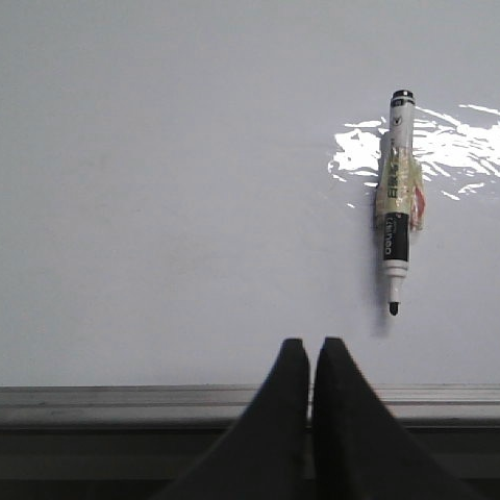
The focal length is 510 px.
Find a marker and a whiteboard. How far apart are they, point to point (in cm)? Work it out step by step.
Marker: at (398, 169), depth ≈ 30.1 cm
Whiteboard: at (178, 151), depth ≈ 33.1 cm
Gap across the image ≈ 13.7 cm
Depth gap = 33.1 − 30.1 = 3.0 cm
Total distance = √(gap across the image² + depth gap²) = √(13.7² + 3.0²) = 14.0 cm
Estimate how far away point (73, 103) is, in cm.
34.0
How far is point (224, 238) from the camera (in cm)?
31.2
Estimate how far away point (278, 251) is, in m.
0.311
